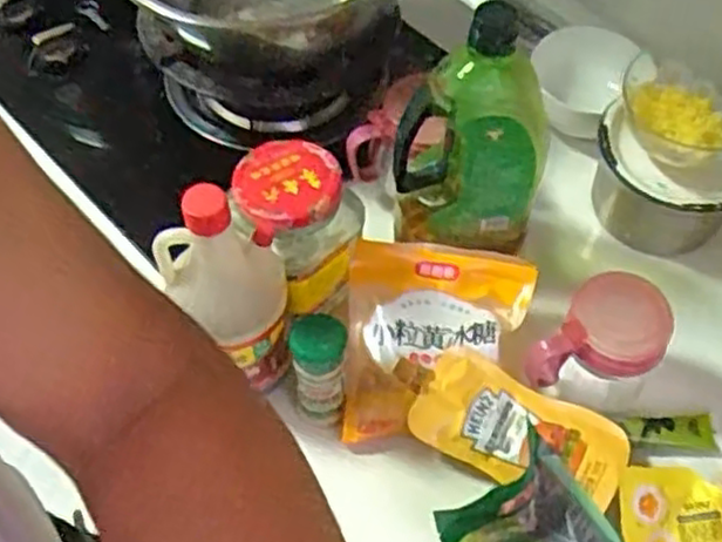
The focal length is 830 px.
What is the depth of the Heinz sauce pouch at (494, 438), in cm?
64.6
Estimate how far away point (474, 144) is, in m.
0.624
